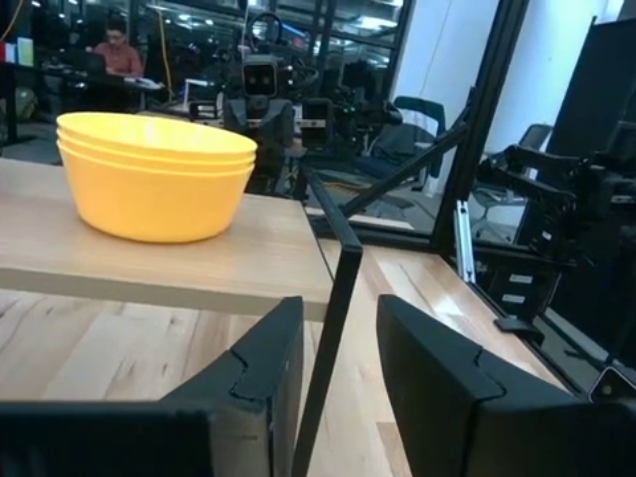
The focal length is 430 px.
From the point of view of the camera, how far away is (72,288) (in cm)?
19.7

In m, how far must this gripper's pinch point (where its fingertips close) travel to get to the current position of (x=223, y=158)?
0.154

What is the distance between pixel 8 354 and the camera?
0.343m

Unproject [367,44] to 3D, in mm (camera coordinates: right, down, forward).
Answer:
(406, -1598, 3552)

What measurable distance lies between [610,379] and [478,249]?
41.4cm

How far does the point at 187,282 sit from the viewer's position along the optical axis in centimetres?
21.1

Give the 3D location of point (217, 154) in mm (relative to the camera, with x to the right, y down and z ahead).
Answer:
(-55, -46, 233)

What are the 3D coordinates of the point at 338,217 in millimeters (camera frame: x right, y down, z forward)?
(12, -12, 251)

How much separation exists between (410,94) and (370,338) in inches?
138.17

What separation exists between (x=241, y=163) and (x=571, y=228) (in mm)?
761

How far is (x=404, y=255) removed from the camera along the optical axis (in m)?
0.768

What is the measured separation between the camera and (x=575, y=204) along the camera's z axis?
79.6 centimetres

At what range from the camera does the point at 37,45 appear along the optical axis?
11.433ft

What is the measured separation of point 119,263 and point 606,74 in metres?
3.001

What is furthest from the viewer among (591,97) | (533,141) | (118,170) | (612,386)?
(533,141)

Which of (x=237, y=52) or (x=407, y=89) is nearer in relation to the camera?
(x=237, y=52)

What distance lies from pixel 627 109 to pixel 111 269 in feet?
9.163

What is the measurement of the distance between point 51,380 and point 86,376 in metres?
0.025

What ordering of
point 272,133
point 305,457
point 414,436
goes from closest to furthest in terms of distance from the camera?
point 414,436, point 305,457, point 272,133

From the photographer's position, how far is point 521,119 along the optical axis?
3.470 metres

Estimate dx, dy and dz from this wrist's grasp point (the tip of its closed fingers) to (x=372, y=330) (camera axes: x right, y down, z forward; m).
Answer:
(0.056, 0.086, 0.385)

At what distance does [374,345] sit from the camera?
0.464 metres

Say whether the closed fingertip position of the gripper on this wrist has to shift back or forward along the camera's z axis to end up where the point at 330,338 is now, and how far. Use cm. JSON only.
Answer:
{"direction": "forward", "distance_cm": 11.4}

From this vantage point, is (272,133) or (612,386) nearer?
(612,386)

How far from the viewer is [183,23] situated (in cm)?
354.6

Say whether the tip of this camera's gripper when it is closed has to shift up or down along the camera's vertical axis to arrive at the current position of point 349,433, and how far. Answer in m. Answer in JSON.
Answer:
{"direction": "down", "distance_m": 0.133}

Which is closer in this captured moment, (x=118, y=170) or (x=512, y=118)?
(x=118, y=170)
